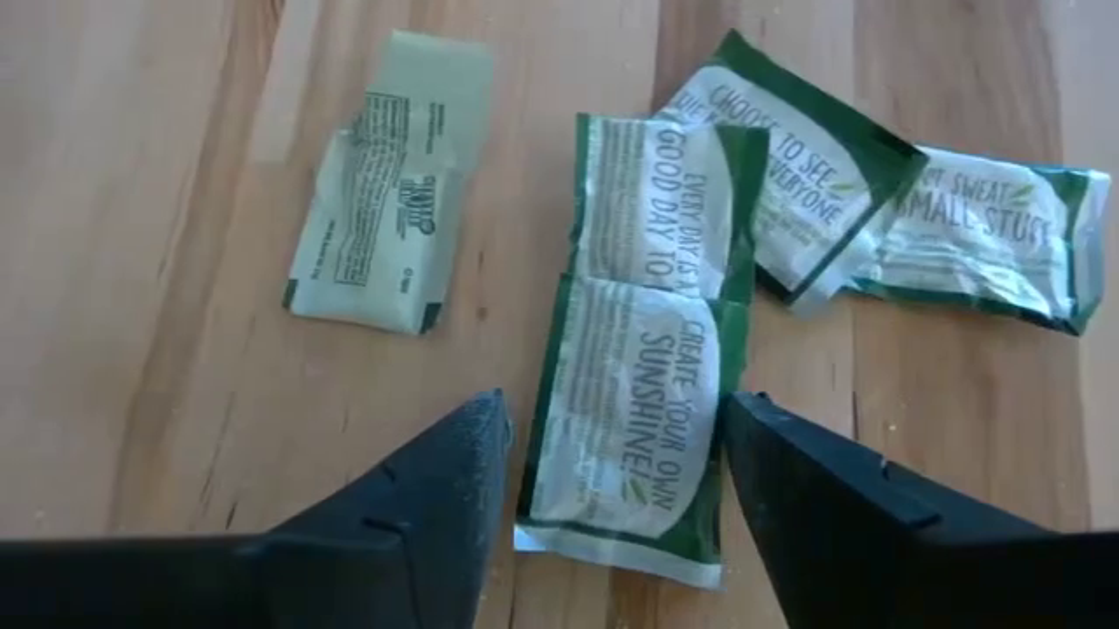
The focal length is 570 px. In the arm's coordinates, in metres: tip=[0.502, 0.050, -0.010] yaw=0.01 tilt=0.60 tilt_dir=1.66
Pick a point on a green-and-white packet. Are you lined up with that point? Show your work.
Green-and-white packet: at (644, 420)
Where the gripper would land if it went straight down: (622, 413)
Offset right in the image ≈ 0.004 m
Offset up in the image ≈ -0.001 m
Image right, in the arm's axes = (cos(yaw), sin(yaw)) = (cos(0.01), sin(0.01)) = (1.000, 0.010)
Image up, in the arm's axes = (-sin(yaw), cos(yaw)) = (-0.010, 1.000)
Move = offset right · image right + offset up · image up = 0.004 · (1.000, 0.010) + (-0.001) · (-0.010, 1.000) = (0.004, -0.001) m
Target = tip + move = (0.502, 0.050) + (0.004, -0.001) = (0.506, 0.049) m
Distance to move = √(0.004² + (-0.001)²) = 0.004 m
Lined up (within 0.02 m)? 0.004 < 0.02, so yes
